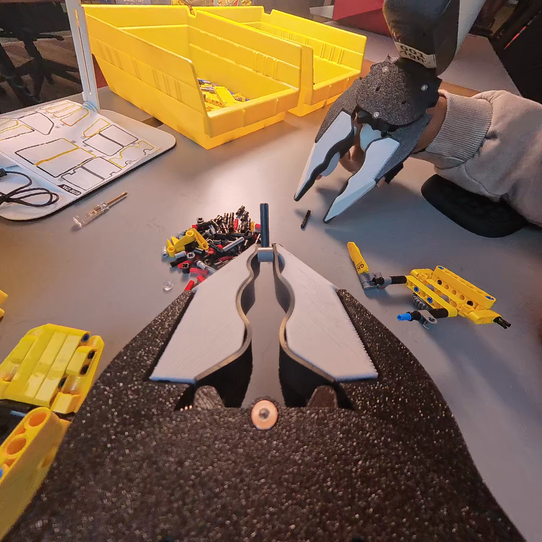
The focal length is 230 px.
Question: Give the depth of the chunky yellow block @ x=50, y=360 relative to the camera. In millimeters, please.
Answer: About 125mm.

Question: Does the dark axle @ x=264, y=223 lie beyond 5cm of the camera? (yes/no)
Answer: Yes.

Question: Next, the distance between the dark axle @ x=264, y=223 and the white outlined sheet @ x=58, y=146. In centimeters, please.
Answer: About 31.8cm.

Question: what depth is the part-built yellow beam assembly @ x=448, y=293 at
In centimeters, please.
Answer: About 19.8cm.

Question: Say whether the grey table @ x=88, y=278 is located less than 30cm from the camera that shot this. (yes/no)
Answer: Yes.

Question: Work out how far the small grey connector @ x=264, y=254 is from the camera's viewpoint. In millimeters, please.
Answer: About 119mm.

